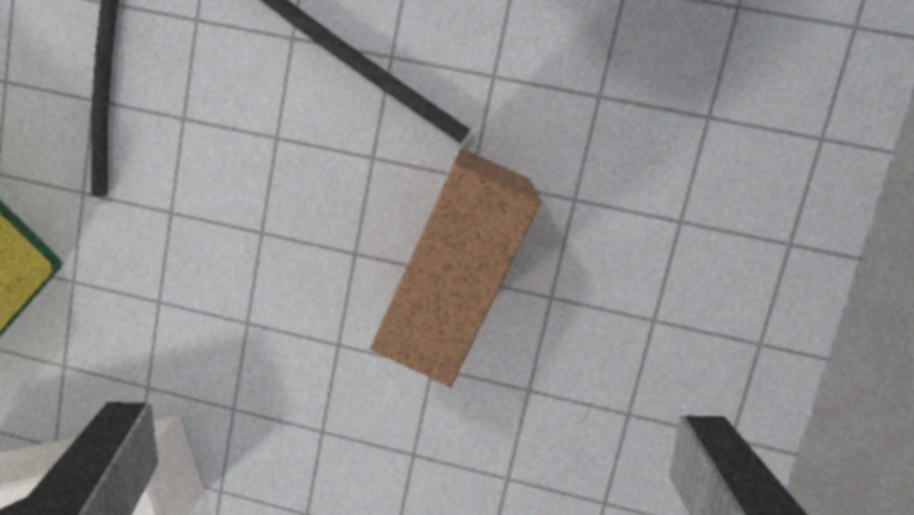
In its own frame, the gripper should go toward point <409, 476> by 0.0 cm left and 12.8 cm down.
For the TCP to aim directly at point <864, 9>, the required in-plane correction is 16.1 cm right and 6.6 cm up.
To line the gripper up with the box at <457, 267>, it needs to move 1.5 cm right.
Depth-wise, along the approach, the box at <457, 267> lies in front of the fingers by 9.5 cm.
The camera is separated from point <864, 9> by 23.5 cm.
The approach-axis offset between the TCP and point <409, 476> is 13.6 cm.
